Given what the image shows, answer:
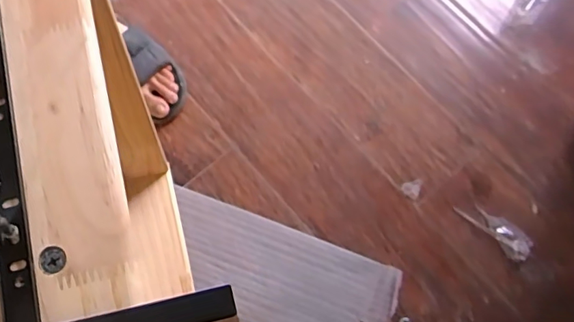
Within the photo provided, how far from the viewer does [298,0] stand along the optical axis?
0.958 meters

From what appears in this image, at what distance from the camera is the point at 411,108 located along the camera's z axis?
915 mm

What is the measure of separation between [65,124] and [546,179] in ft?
2.679

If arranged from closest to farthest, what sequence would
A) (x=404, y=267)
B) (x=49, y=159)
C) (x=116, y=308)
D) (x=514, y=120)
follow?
(x=116, y=308) < (x=49, y=159) < (x=404, y=267) < (x=514, y=120)

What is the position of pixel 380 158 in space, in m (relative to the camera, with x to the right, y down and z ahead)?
(0.155, -0.002, 0.878)

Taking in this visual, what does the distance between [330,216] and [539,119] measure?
1.319ft

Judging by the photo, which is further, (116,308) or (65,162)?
(65,162)

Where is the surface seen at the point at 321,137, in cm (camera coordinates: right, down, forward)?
(5.6, -3.9, 88.1)

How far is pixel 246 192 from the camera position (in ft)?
2.747

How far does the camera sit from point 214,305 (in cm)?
24.2

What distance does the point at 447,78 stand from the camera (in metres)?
0.947

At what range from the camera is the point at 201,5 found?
92.8cm

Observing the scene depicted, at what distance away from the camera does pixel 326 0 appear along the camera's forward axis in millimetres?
962

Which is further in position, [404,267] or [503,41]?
[503,41]

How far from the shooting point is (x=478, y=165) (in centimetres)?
87.9

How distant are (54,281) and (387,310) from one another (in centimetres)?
62.9

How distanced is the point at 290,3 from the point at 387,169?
13.89 inches

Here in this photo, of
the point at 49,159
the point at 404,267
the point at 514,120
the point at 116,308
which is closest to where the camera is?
the point at 116,308

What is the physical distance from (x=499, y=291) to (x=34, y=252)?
0.748 m

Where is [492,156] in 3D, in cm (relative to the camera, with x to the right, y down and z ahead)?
(33.5, -0.5, 88.6)

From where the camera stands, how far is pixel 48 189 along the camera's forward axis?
0.262 metres

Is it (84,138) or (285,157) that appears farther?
(285,157)

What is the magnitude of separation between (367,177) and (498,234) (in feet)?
0.726
